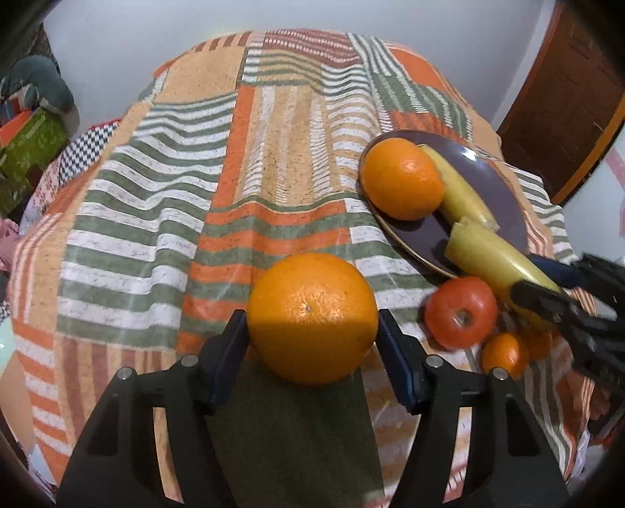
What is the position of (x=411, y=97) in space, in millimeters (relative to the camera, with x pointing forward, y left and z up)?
(307, -160, 251)

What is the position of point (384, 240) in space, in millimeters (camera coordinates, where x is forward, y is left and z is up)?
(172, -53, 9)

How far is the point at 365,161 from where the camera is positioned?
17.0cm

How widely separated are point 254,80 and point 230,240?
23.9 cm

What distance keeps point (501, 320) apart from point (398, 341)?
0.141 meters

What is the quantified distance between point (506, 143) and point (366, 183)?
2.257m

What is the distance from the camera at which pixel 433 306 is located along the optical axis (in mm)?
133

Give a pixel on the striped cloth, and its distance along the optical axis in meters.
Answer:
(250, 164), 0.193 meters

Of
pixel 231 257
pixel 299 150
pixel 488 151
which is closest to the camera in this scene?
pixel 231 257

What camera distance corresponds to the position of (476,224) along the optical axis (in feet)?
0.467

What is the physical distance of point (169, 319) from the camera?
11.0 centimetres

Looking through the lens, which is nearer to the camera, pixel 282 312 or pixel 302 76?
pixel 282 312

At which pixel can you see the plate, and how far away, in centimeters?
(504, 203), 20.5 centimeters

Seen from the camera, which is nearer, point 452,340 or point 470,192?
point 452,340

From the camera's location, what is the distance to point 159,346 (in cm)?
9.9

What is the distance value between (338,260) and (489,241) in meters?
0.111

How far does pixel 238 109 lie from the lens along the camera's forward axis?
233 mm

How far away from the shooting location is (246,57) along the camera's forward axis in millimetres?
258

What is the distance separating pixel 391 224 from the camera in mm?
173
